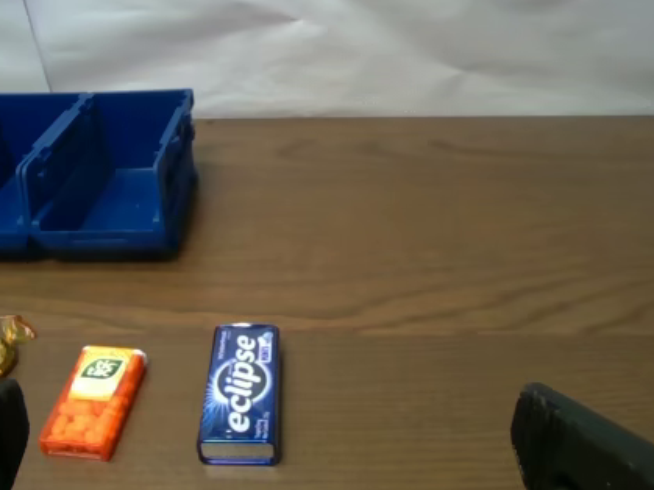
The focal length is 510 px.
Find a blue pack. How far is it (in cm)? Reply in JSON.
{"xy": [238, 433], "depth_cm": 24.9}
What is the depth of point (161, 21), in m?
0.547
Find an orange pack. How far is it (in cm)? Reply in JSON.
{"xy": [85, 423], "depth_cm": 26.4}
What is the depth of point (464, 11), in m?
0.533
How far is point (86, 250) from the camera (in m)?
0.380
